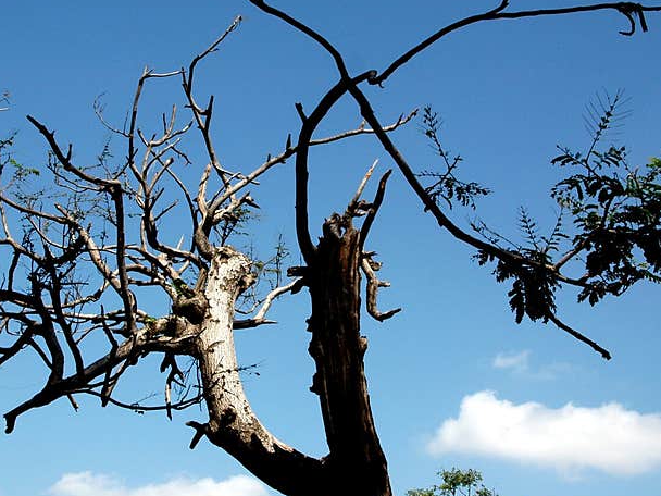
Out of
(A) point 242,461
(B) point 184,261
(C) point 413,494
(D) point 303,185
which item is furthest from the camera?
(C) point 413,494

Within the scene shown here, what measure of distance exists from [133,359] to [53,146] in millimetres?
1983

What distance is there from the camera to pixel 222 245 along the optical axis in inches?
269

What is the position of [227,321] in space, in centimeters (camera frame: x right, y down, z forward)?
(-75, 53, 586)

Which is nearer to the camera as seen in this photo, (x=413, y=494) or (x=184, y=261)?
(x=184, y=261)

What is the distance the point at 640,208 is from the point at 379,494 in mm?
1916

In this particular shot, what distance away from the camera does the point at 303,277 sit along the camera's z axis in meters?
4.21

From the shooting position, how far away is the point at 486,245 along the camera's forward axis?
3.57 m

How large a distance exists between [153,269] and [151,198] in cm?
59

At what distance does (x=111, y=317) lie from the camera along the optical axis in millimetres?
6220

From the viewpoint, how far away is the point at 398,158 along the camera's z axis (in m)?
3.25

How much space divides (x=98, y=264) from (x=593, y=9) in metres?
4.06

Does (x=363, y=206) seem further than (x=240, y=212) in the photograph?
No

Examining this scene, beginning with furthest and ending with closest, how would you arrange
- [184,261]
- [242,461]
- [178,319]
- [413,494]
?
[413,494] → [184,261] → [178,319] → [242,461]

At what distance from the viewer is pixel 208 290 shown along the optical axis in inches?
241

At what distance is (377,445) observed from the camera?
407 cm

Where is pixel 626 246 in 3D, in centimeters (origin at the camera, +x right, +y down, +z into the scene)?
(135, -1, 376)

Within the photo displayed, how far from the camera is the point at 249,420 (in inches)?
189

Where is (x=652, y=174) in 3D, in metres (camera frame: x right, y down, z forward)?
(1.46, -0.33, 3.74)

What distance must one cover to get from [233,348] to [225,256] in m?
1.15

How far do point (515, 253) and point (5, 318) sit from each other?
342 centimetres

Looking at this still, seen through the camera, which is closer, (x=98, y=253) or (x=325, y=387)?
(x=325, y=387)

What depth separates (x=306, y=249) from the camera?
13.4 feet
